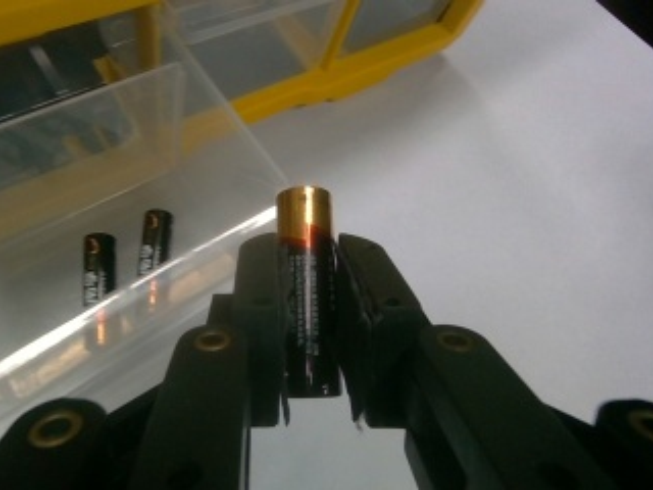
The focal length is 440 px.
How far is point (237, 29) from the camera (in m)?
0.208
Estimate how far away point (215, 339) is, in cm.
7.3
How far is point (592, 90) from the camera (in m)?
0.380
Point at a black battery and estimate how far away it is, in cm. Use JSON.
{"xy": [305, 297], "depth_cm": 9.2}
